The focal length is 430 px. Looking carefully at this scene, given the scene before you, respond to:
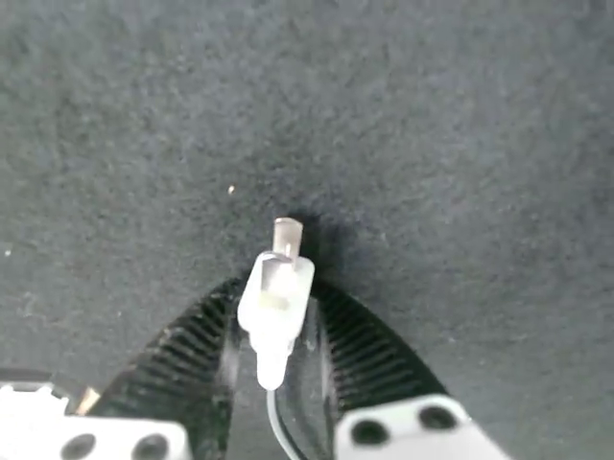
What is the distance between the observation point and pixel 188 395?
88 millimetres

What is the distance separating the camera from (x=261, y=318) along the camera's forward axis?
111 millimetres

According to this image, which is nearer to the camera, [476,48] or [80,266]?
[476,48]

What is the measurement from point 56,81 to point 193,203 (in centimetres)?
4.7

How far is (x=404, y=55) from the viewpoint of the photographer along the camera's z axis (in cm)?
10.2

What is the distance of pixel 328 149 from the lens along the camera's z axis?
0.115 metres

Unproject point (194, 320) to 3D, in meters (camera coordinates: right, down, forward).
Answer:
(-0.027, 0.024, 0.109)

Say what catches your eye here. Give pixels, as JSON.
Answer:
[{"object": "small white two-prong plug", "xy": [276, 292]}]

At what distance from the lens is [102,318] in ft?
0.524

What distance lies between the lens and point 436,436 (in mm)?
75

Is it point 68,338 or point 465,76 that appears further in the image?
point 68,338

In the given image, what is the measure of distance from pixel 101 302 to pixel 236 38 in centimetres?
10.5

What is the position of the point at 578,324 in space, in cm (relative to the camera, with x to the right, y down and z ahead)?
(8.8, 3.2, 13.8)

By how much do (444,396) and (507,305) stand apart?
65 mm

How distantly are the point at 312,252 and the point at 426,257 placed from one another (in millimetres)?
35

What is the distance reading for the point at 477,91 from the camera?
0.104m

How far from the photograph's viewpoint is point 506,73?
0.335 ft
